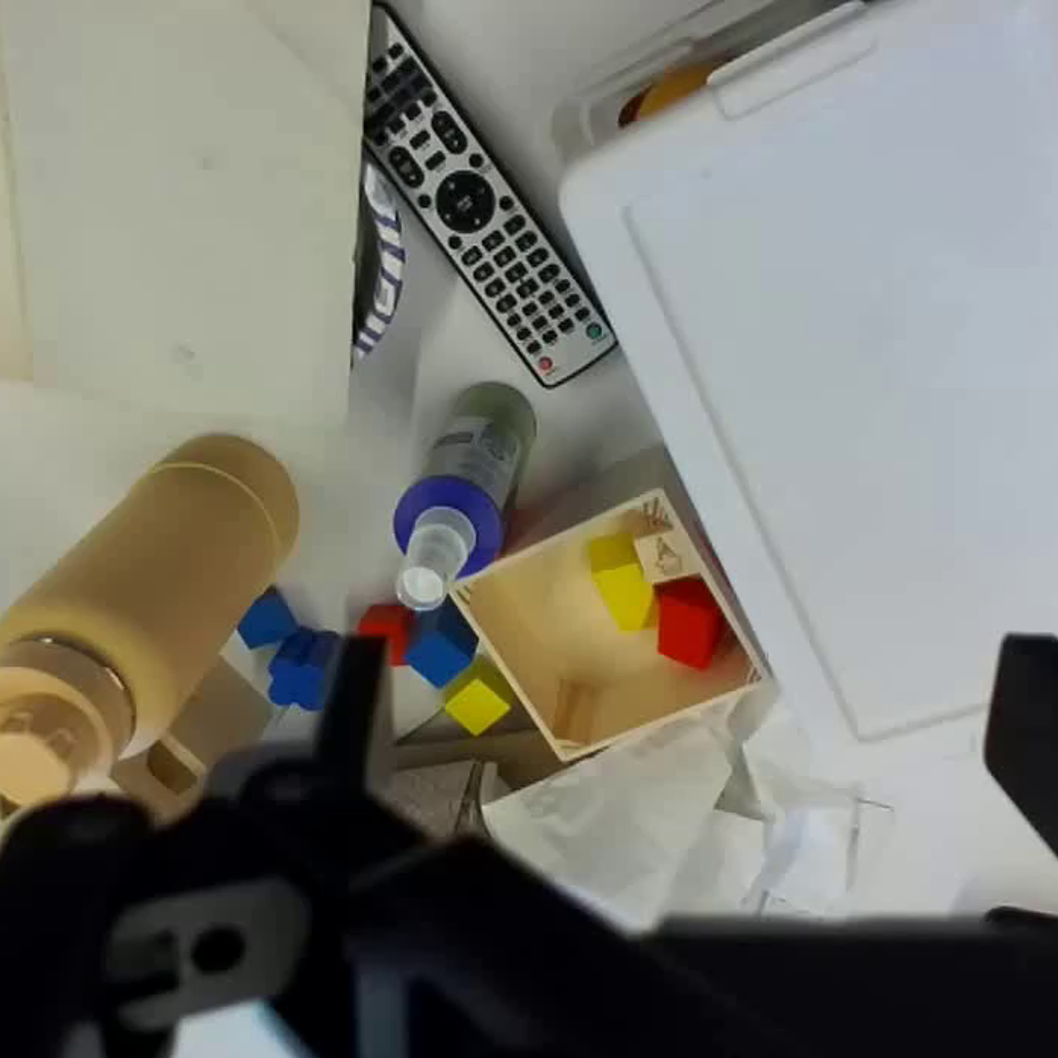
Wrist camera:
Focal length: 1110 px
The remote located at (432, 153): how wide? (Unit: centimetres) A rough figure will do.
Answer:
Close to 5 centimetres.
